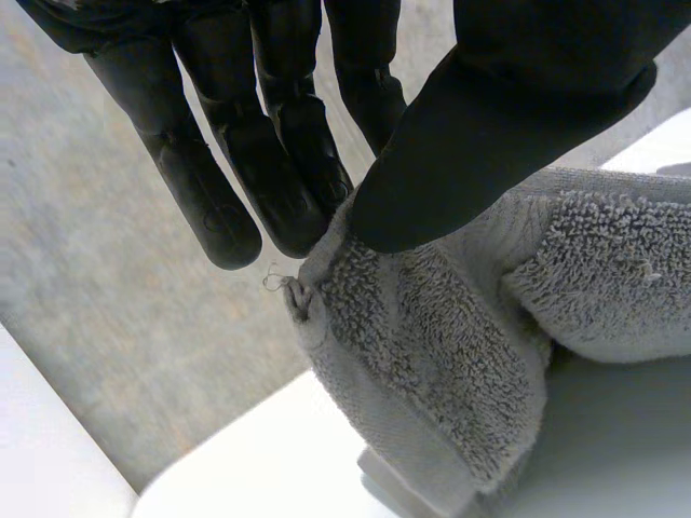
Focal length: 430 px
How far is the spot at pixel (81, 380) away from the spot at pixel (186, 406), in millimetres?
Roughly 148mm.
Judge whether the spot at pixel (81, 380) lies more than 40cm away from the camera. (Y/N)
Y.
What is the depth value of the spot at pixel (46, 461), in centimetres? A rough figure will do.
Roughly 48cm.
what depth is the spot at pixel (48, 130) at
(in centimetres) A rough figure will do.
Roughly 57cm.
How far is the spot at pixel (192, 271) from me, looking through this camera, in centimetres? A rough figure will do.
Roughly 63cm.
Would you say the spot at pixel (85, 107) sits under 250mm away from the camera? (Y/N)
N.
